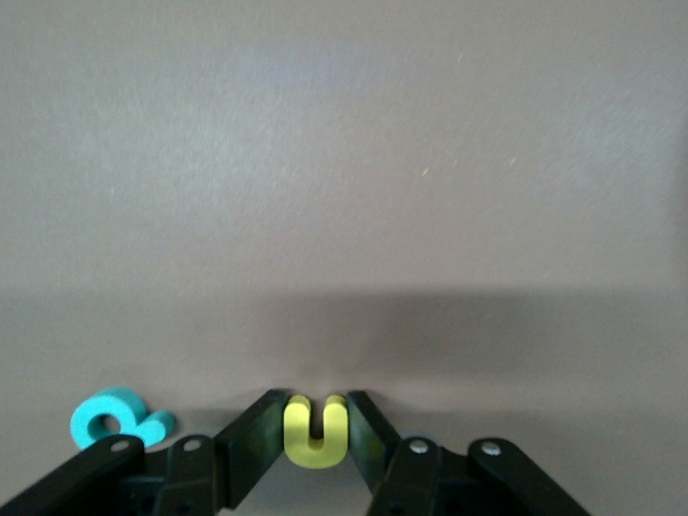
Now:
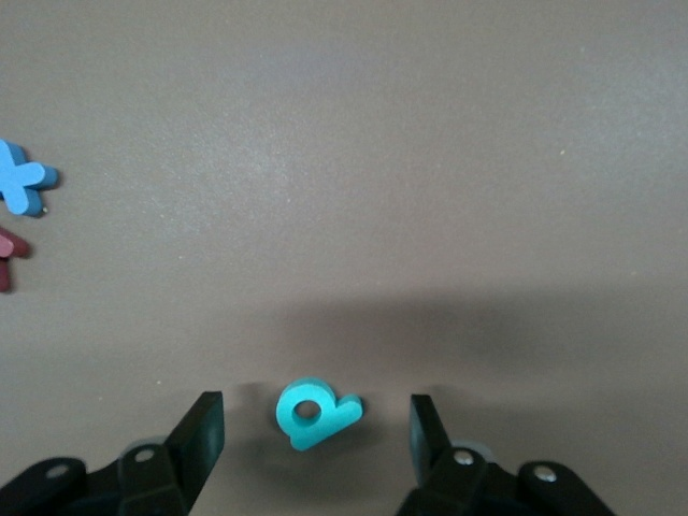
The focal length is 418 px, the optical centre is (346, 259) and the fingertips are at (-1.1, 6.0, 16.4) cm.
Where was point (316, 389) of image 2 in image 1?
[117, 403]
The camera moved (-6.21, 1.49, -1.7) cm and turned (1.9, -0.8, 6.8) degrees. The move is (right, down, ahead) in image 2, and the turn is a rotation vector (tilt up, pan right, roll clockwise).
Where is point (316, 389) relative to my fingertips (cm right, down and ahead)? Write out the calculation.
In image 1: (117, 403)
Lens distortion: small
Corrected for the turn = (117, 403) rotated by (-1.9, 0.8, -6.8) degrees = (141, 444)
Shift in x = 141 - 316 = -175 px
Pixels from centre = 141 - 346 = -205 px
Depth = (focal length * move right - pixels from centre * move ahead) / shift = (418 * (-6.21) - (-205) * (-1.7)) / (-175) = (-2595.78 - 348.5) / (-175) = -2944.28 / (-175) = 16.8 cm
Right of the camera = (x - centre x) * depth / focal length = (316 - 346) * 16.8 / 418 = -1.2 cm
Down from the camera = (y - centre y) * depth / focal length = (389 - 259) * 16.8 / 418 = 5.2 cm
From the fingertips = (right, down, depth) - fingertips = (-1.2, 5.2, 16.8) - (-1.1, 6.0, 16.4) = (-0.1, -0.8, 0.4) cm
Between the fingers? maybe
